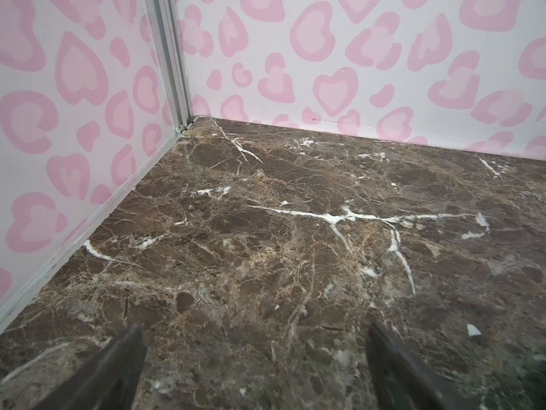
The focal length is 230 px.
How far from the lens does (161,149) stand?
0.437 meters

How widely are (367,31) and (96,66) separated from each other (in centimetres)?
38.2

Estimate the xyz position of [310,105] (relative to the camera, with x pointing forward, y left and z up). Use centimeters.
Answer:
(42.9, -6.6, 17.1)

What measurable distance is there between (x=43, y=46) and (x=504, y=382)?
0.489m

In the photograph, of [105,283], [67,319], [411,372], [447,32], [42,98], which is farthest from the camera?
[447,32]

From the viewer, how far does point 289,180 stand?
1.039ft

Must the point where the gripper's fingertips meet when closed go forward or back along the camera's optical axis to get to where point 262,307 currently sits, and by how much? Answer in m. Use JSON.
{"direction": "forward", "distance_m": 0.104}

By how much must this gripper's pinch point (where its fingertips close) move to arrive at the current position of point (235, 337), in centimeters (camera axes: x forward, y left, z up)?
(8.6, 2.1, -4.7)

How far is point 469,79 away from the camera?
37.1cm

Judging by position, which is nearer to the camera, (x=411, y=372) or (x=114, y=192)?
(x=411, y=372)

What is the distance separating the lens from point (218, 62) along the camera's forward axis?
1.339 feet

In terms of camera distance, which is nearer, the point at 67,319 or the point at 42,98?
the point at 67,319

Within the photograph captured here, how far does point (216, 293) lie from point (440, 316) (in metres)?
0.190

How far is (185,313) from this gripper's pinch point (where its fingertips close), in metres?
0.120

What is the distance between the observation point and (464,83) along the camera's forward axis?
1.227ft

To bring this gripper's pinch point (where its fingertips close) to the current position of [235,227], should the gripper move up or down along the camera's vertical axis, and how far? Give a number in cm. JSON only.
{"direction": "up", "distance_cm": 2.8}

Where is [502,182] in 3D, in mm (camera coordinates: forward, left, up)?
(343, -311, 29)

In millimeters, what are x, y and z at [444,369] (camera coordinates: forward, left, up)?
(179, -124, -112)

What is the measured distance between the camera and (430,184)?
1.084 ft

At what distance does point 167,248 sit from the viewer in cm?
23.0

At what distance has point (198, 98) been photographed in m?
0.457

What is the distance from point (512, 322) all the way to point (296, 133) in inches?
12.94

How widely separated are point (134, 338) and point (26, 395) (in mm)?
151

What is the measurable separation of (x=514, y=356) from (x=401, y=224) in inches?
4.95

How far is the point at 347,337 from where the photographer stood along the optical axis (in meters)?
0.188

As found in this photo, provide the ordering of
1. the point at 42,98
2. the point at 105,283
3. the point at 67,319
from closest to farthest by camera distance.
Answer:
the point at 67,319, the point at 105,283, the point at 42,98
